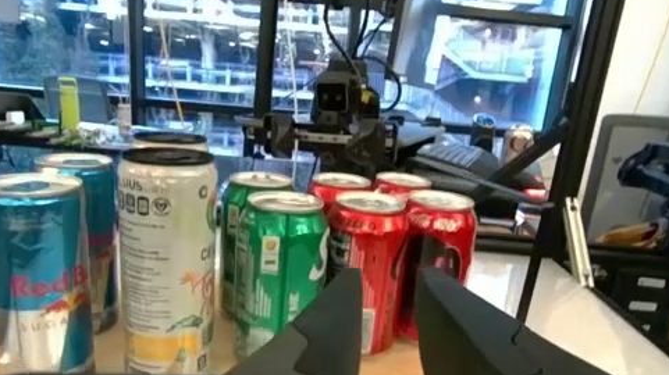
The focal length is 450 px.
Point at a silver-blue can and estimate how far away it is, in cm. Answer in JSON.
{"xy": [31, 204], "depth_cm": 24.1}
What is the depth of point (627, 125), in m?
1.303
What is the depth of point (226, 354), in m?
0.335
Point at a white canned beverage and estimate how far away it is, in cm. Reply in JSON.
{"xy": [167, 174], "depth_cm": 24.7}
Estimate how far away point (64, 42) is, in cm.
323.3
